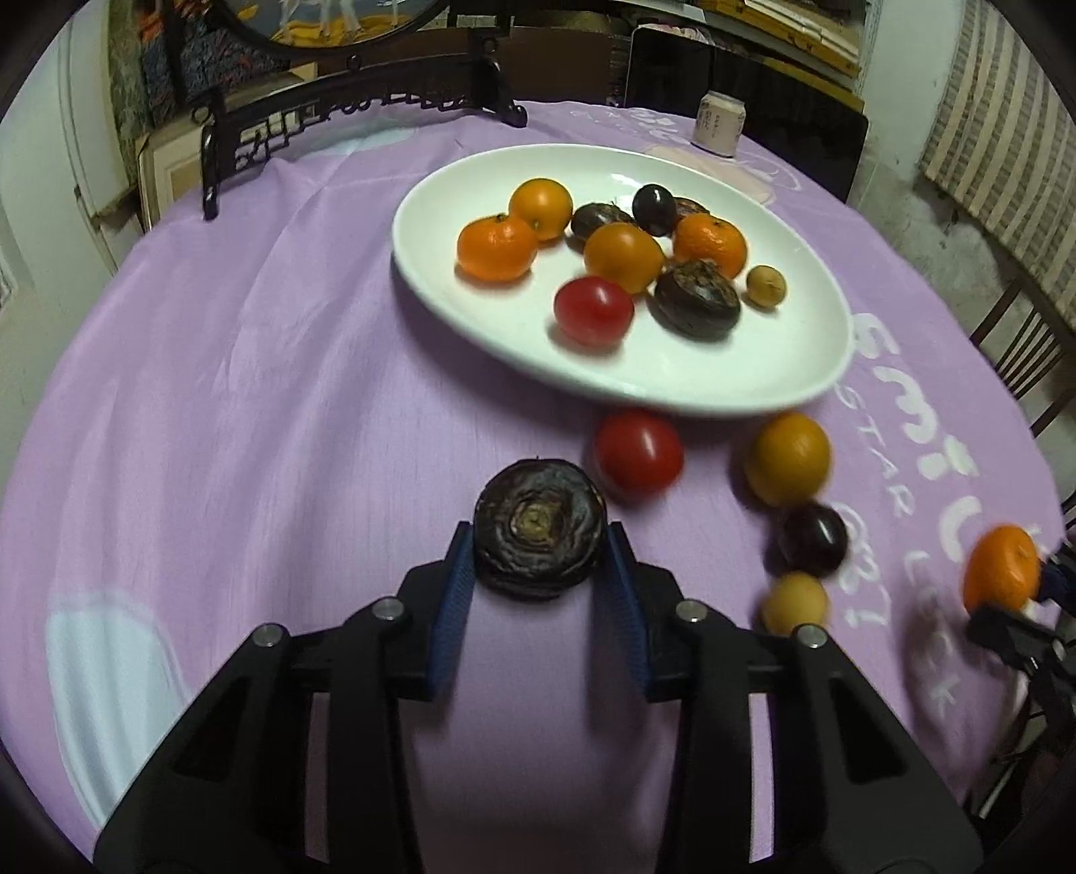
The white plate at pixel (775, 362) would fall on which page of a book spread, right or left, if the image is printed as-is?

right

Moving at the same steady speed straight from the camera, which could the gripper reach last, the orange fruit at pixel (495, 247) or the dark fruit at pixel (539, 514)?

the orange fruit

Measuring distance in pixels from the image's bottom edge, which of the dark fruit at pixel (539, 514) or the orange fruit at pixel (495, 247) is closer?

the dark fruit

